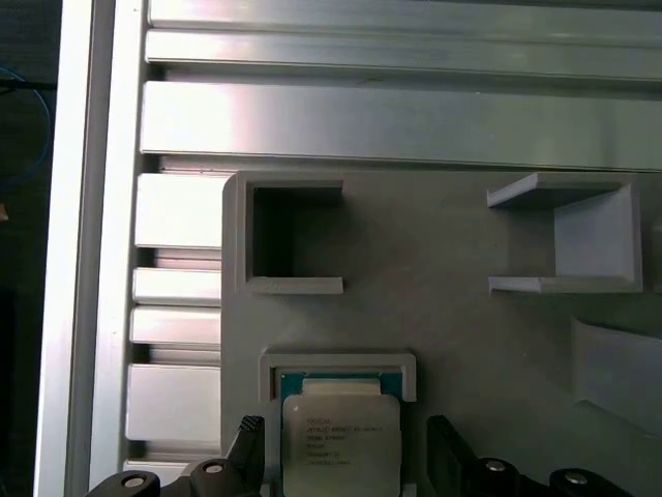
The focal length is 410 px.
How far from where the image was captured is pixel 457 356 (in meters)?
0.163

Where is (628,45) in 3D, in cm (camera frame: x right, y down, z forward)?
(12.8, -9.0, 17.5)

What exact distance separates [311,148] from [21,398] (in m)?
1.209

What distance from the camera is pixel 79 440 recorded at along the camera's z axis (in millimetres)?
168

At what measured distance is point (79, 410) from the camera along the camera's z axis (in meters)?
0.168

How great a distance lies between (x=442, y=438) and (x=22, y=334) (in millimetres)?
1219

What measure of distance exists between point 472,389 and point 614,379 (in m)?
0.049

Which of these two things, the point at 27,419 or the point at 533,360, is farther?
the point at 27,419

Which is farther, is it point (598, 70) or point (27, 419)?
point (27, 419)

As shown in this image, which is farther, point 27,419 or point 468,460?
point 27,419

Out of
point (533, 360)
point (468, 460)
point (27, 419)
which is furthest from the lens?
point (27, 419)

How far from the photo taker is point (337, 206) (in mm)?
165

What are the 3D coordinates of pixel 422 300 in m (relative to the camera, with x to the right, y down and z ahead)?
(0.036, 0.019, 0.164)

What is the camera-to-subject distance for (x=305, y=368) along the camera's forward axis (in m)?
0.152

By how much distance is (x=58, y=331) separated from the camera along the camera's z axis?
6.62 inches

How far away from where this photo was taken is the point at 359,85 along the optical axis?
0.175m

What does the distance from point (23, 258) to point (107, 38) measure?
1101 mm

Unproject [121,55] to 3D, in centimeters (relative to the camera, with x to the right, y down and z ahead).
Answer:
(-9.0, -8.5, 17.4)

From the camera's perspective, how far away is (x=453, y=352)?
6.43 inches

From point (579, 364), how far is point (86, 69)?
0.238 meters

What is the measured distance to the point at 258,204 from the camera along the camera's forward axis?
0.134 metres

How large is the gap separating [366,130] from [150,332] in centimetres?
12.4

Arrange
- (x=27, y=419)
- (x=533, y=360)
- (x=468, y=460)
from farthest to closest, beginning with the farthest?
(x=27, y=419)
(x=533, y=360)
(x=468, y=460)
